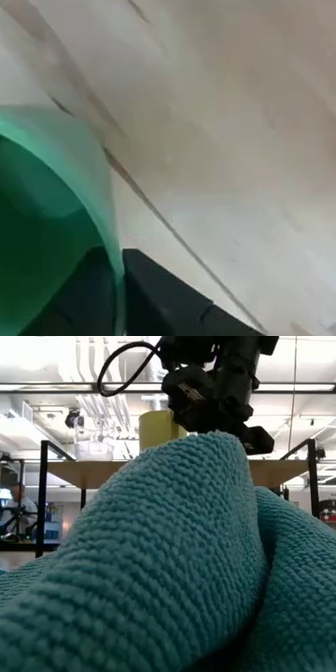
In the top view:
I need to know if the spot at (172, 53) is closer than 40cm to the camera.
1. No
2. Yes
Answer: 2
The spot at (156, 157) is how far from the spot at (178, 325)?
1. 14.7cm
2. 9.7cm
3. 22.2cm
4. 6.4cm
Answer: 1
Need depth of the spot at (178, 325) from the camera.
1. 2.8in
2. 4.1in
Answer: 1
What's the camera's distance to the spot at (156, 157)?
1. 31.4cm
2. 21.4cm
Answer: 2
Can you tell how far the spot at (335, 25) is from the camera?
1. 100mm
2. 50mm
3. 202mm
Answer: 3
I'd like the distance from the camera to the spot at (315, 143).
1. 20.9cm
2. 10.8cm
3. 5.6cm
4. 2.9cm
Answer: 1
